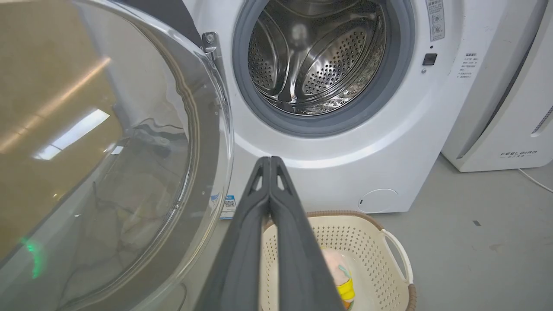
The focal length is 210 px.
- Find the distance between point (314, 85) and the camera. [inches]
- Along the camera's viewing axis, point (314, 85) is 31.0 inches out.
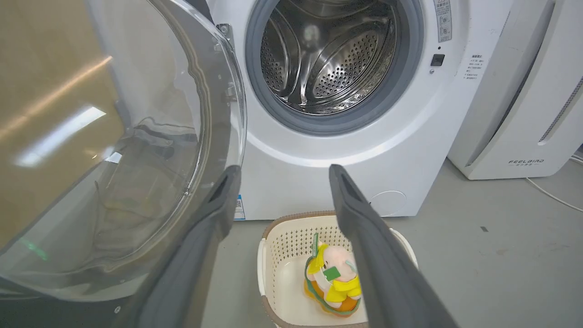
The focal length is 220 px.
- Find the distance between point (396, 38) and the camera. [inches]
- Along the camera's viewing axis, point (396, 38) is 16.9 inches out.
